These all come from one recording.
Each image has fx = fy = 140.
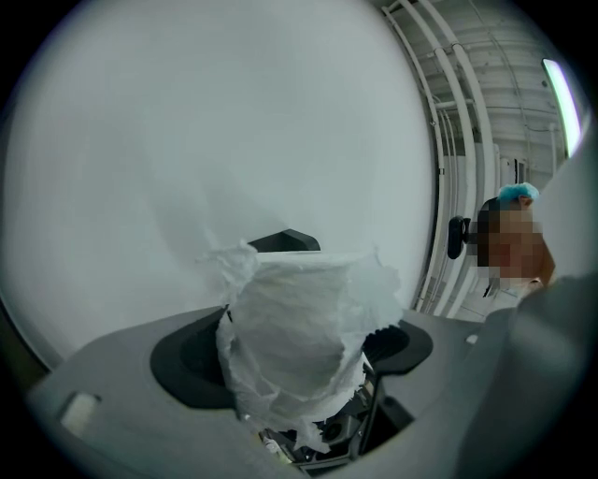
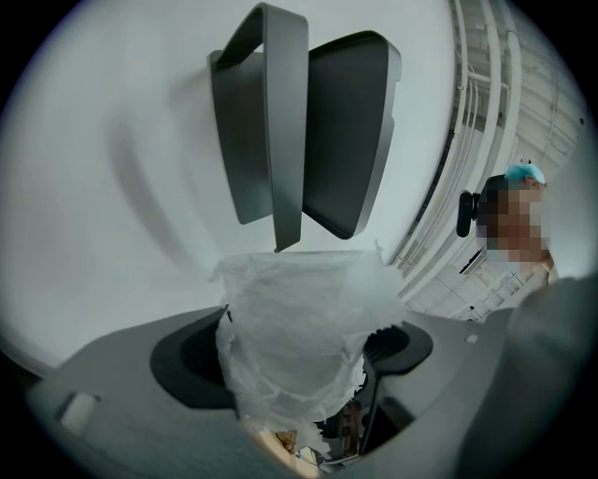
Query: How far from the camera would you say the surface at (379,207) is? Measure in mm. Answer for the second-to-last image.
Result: approximately 485 millimetres
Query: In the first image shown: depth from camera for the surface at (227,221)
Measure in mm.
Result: approximately 237 millimetres
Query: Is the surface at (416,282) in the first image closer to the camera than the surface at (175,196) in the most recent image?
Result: no
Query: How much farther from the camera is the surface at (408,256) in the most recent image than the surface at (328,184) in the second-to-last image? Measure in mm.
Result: 1223 millimetres
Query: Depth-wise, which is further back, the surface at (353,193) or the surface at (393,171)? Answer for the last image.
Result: the surface at (393,171)
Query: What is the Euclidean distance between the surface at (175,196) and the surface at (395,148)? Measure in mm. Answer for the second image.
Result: approximately 474 millimetres
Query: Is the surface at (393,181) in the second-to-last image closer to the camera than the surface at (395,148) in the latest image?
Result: no
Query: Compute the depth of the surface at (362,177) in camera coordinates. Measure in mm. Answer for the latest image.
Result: approximately 102 millimetres
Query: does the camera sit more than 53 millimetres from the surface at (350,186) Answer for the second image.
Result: yes
